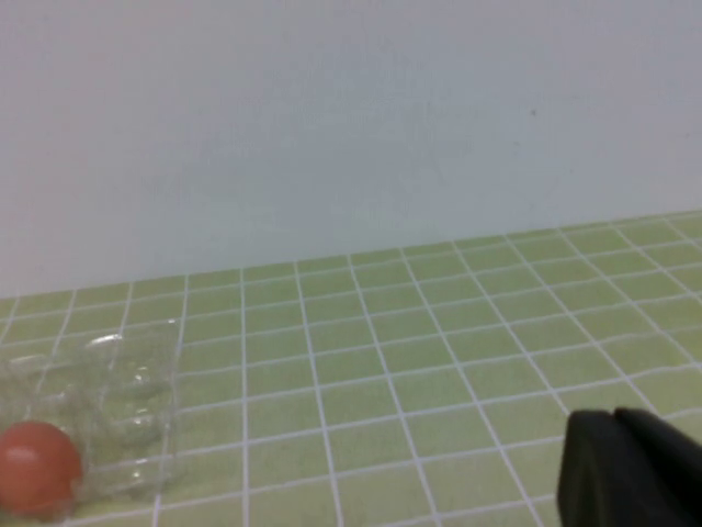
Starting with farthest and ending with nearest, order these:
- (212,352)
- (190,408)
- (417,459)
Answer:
(212,352) → (190,408) → (417,459)

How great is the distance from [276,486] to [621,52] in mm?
422

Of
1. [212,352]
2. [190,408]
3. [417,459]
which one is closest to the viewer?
[417,459]

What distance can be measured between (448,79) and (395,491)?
1.049 ft

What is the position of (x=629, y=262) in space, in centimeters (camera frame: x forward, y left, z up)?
(53.2, -23.0, 0.7)

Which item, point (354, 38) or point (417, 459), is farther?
point (354, 38)

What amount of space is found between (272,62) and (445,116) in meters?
0.14

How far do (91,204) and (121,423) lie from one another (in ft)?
0.67

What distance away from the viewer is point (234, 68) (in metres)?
0.49

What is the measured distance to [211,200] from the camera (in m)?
0.54

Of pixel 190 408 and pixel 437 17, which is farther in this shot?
pixel 437 17

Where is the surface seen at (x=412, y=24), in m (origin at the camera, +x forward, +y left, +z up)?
(0.496, -0.053, 0.184)

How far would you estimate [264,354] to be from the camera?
0.46 metres

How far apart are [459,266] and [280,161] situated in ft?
0.56

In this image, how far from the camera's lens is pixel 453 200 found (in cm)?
56.8

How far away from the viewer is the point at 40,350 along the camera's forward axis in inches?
19.13

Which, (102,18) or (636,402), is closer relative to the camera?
(636,402)

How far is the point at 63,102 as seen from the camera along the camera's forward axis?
1.612ft

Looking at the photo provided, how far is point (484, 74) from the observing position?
52.0cm

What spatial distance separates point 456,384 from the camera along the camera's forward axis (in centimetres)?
41.9

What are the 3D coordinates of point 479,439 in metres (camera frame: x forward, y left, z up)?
(0.377, -0.079, -0.096)

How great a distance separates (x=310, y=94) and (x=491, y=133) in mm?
153

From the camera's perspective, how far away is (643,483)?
8.9 cm
